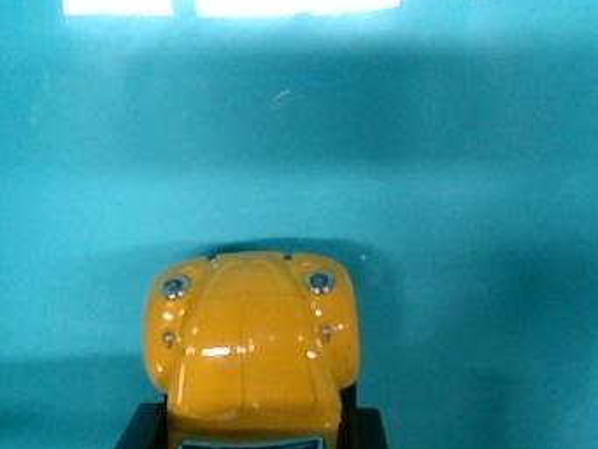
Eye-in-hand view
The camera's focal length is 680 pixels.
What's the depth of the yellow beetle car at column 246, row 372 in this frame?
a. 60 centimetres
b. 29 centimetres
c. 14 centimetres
c

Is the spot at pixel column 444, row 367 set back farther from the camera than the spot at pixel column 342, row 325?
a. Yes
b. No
a

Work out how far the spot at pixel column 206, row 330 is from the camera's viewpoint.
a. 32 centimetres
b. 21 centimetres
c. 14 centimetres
c

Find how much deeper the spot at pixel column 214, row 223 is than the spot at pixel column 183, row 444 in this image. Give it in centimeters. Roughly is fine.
5 centimetres

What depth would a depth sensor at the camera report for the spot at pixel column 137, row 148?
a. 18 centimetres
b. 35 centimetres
a

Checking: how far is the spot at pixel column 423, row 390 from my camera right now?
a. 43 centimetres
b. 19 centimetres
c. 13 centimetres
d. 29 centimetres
b

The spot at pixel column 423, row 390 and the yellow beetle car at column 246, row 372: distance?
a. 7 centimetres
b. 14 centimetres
a

